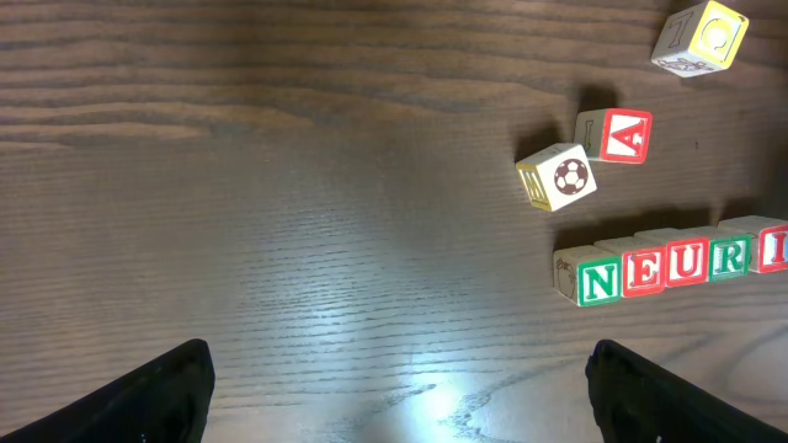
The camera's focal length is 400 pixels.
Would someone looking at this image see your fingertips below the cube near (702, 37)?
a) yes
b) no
a)
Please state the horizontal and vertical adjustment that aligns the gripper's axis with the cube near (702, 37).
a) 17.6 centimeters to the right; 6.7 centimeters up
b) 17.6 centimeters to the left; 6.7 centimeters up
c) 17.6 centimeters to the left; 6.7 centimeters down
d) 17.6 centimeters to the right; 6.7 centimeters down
a)
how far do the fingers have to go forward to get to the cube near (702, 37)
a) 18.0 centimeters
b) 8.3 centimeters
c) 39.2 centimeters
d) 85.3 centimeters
a)
